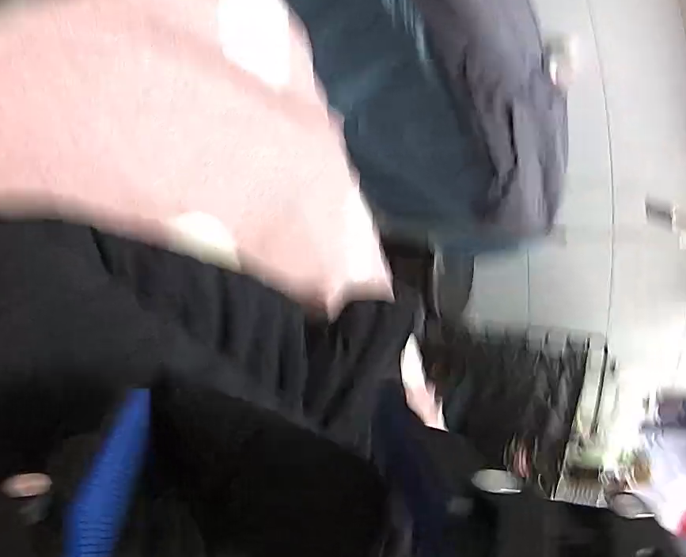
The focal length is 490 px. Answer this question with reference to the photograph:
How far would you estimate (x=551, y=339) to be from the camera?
1564 millimetres

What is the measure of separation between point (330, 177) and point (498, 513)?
0.322 m

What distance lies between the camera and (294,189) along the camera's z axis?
0.331 meters

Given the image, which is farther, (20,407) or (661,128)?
(661,128)

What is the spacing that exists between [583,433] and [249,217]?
1.243m

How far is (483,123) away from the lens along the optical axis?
0.766 metres

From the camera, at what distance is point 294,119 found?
326mm

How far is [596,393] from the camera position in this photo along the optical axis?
129.5 centimetres

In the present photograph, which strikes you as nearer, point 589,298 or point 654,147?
point 654,147

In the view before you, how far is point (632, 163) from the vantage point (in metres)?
1.258

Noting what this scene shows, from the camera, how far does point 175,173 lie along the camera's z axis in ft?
0.792

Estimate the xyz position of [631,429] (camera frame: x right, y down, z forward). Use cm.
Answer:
(88.3, 44.6, 122.2)

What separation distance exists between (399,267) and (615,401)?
813 millimetres

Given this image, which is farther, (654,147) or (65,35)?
(654,147)

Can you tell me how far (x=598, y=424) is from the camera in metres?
1.217

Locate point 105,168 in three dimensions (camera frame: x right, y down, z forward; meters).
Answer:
(-0.110, -0.052, 0.205)

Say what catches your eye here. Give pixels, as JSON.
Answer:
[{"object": "jacket", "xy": [234, 395]}]

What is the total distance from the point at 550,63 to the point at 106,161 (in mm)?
1312
